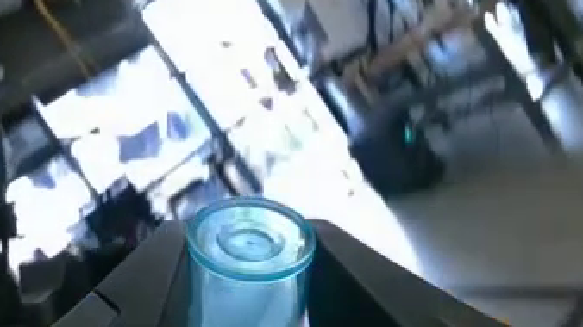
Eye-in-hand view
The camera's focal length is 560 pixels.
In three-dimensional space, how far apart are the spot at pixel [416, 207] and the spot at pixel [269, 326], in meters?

3.7 m

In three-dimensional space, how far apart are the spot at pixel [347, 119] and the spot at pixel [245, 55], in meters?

1.1 m

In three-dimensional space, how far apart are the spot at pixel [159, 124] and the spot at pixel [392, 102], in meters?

1.9 m

